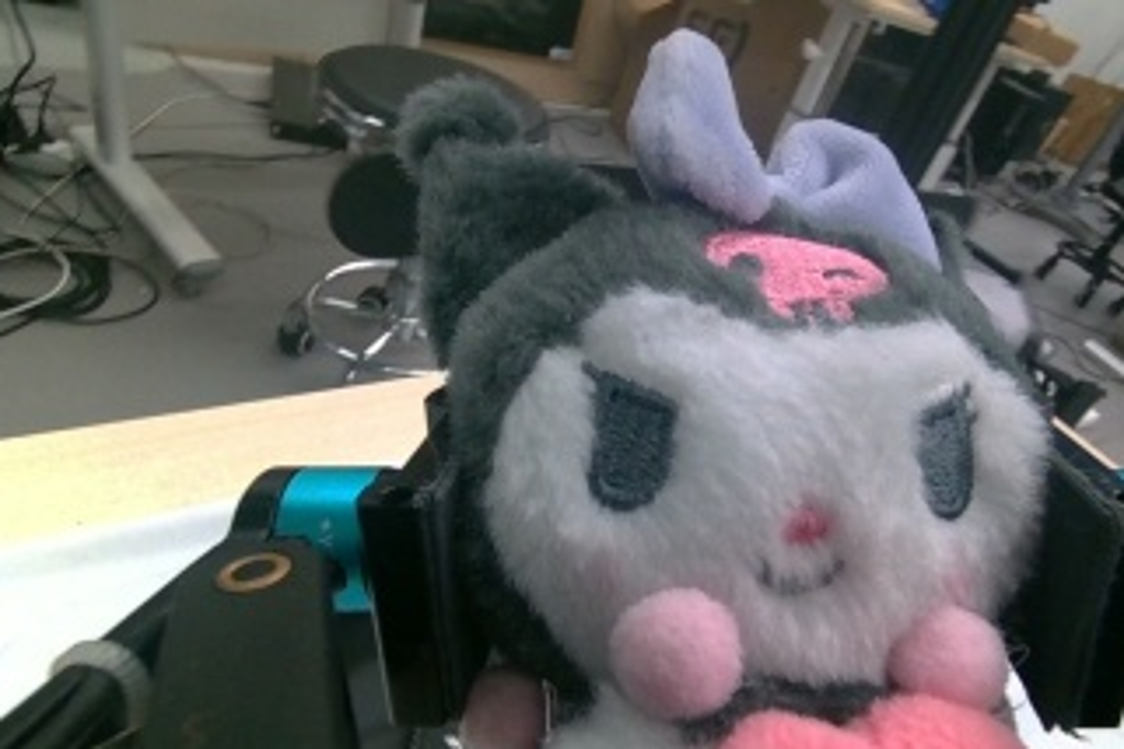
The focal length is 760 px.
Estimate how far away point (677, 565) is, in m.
0.071
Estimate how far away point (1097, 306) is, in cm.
294.3
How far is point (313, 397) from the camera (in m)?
0.384
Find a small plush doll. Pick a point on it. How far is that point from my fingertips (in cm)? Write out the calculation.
Where the fingertips would meet: at (726, 470), depth ≈ 11.4 cm
Small plush doll: at (751, 428), depth ≈ 7.1 cm
Ahead = object depth − fingertip depth = 7.1 − 11.4 = -4.3 cm
Right of the fingertips ≈ -0.1 cm
Down from the fingertips ≈ -0.7 cm
Distance = √(ahead² + right² + down²) = √((-4.3)² + (-0.1)² + (-0.7)²) = 4.4 cm
